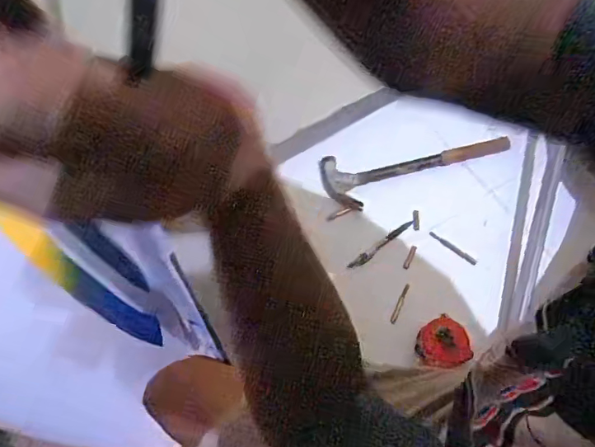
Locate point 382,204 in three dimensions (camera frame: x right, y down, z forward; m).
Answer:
(0.147, -0.032, 0.816)

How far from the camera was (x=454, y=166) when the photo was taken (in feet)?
2.738

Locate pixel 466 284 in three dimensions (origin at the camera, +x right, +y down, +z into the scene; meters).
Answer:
(0.274, 0.098, 0.762)

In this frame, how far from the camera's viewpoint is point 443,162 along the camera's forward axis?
33.00 inches

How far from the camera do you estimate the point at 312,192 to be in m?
0.815

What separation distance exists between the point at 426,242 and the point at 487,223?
107 mm

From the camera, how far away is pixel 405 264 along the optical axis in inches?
30.62

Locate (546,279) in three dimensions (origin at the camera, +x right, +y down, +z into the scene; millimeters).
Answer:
(382, 87, 723)

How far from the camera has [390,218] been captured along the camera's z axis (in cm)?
80.9

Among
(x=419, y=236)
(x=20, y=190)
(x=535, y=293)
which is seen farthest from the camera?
(x=419, y=236)

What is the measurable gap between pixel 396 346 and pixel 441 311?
9.3 cm

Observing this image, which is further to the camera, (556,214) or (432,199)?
(432,199)

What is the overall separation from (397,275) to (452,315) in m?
0.104

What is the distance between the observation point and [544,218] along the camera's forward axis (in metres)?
0.749

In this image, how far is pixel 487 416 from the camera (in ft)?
0.881

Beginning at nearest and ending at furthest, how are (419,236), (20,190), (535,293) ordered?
(20,190) → (535,293) → (419,236)

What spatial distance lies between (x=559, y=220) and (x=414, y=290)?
24.6 centimetres

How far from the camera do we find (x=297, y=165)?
83.8 cm

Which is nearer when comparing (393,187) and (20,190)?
(20,190)

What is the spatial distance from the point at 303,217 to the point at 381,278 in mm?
172

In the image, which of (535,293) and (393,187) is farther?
(393,187)

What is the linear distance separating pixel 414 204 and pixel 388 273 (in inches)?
5.28

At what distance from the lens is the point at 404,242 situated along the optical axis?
2.609ft
